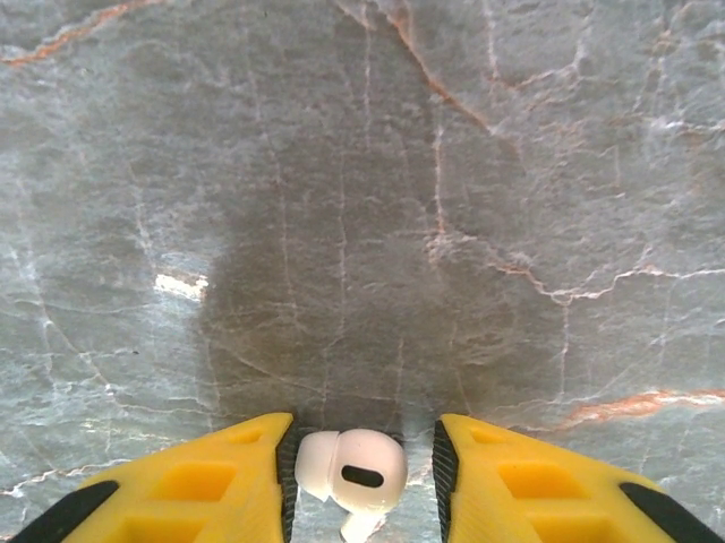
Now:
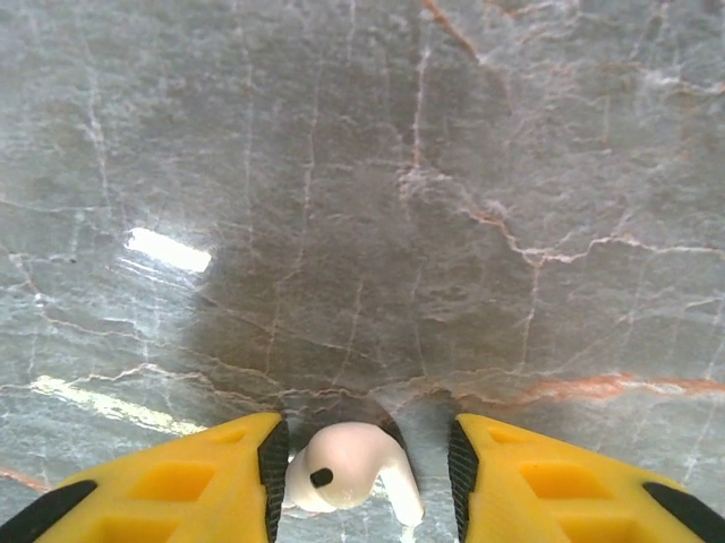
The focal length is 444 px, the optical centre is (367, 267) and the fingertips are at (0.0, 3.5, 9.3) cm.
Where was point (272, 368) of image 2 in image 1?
[327, 424]
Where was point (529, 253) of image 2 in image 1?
[557, 295]
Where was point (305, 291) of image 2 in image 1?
[350, 353]
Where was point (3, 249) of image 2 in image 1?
[73, 349]
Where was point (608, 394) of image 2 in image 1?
[648, 411]
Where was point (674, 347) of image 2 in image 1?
[708, 362]
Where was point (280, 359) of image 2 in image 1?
[334, 415]
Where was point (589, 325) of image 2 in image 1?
[622, 351]
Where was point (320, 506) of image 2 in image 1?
out of view
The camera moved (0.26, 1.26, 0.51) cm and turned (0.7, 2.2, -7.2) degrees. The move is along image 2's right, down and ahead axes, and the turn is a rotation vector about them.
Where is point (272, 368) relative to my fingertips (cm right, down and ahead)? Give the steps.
In image 1: (327, 424)
Lens distortion: small
Without the rotation = (327, 424) rotated by (-0.7, -2.2, 7.2) degrees = (290, 424)
Shift in y = 424 - 368 = 56 px
Pixels from centre = 424 - 267 = 157 px
Depth = (focal length * move down - pixels from centre * move ahead) / shift = (444 * 1.26 - 157 * 0.51) / 56 = (559.44 - 80.07) / 56 = 479.37 / 56 = 8.6 cm
Right of the camera = (x - centre x) * depth / focal length = (272 - 367) * 8.6 / 444 = -1.8 cm
Down from the camera = (y - centre y) * depth / focal length = (368 - 267) * 8.6 / 444 = 2.0 cm
Offset = (right, down, depth) - fingertips = (-1.8, 2.0, 8.6) - (0.0, 3.5, 9.3) = (-1.8, -1.5, -0.7) cm
Is that point where the fingertips would close? maybe
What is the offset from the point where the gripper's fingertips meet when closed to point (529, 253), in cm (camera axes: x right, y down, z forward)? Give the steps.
In image 1: (557, 295)
Lens distortion: small
Without the rotation = (557, 295) rotated by (-0.7, -2.2, 7.2) degrees = (532, 322)
Shift in y = 322 - 253 = 69 px
Pixels from centre = 322 - 267 = 55 px
Depth = (focal length * move down - pixels from centre * move ahead) / shift = (444 * 1.26 - 55 * 0.51) / 69 = (559.44 - 28.05) / 69 = 531.39 / 69 = 7.7 cm
Right of the camera = (x - centre x) * depth / focal length = (529 - 367) * 7.7 / 444 = 2.8 cm
Down from the camera = (y - centre y) * depth / focal length = (253 - 267) * 7.7 / 444 = -0.2 cm
Offset = (right, down, depth) - fingertips = (2.8, -0.2, 7.7) - (0.0, 3.5, 9.3) = (2.8, -3.7, -1.6) cm
Is that point where the fingertips would close? no
